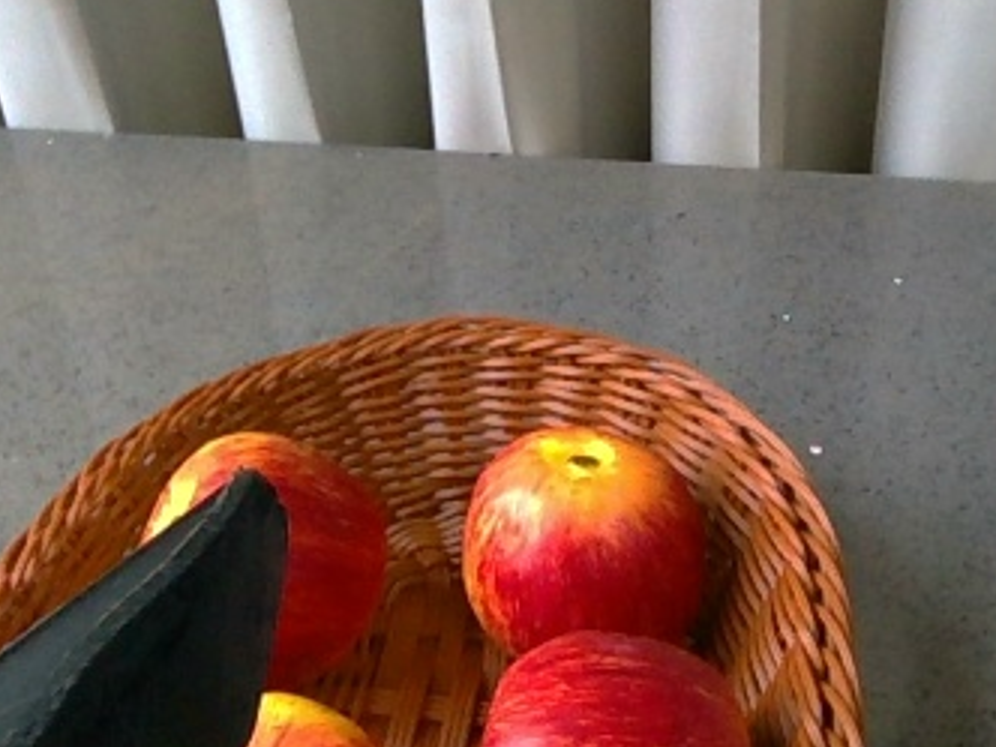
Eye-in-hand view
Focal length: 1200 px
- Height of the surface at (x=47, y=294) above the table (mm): 0
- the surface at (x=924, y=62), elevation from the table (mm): 71
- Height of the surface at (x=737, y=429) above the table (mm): 73
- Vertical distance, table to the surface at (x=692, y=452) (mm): 60
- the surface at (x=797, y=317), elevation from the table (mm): 0
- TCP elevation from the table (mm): 245
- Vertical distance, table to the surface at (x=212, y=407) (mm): 71
